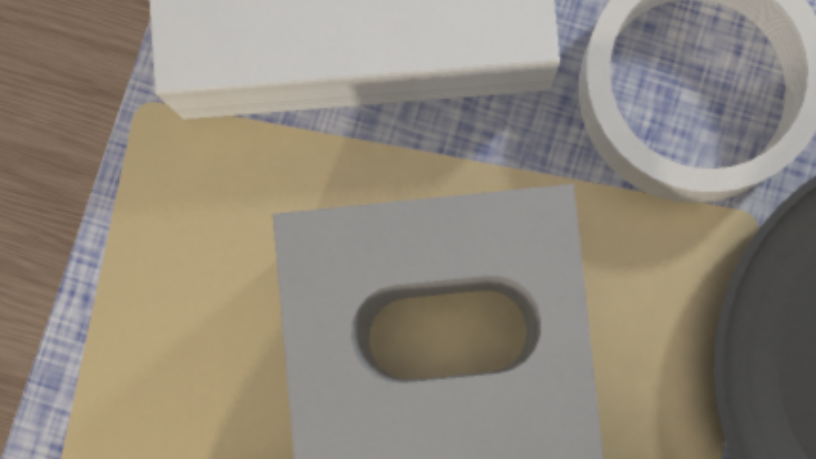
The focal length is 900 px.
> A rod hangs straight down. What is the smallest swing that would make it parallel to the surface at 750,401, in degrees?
66°
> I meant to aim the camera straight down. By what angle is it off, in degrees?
9°
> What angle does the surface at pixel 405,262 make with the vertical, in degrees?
90°
